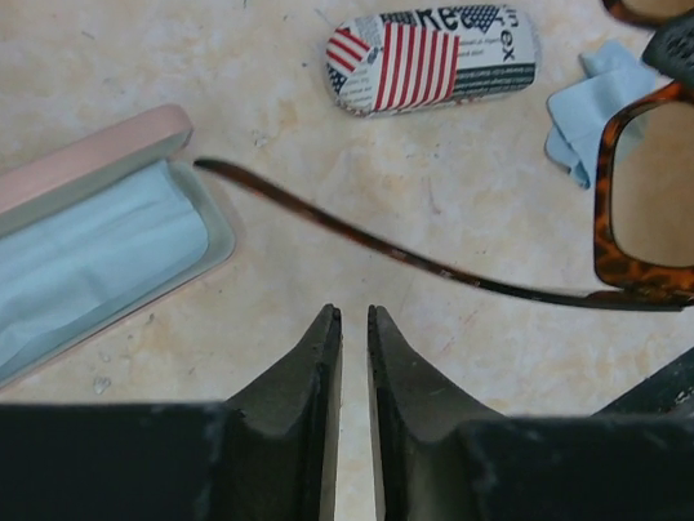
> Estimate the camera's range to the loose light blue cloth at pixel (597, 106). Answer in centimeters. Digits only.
39
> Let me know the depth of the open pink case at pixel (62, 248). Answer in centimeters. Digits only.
27
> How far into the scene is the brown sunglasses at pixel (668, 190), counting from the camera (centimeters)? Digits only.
15
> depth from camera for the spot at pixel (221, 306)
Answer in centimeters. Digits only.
30
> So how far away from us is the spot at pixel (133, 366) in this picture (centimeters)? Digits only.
28
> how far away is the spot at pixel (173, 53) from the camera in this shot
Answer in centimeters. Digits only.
31
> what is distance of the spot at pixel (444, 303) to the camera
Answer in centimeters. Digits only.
34
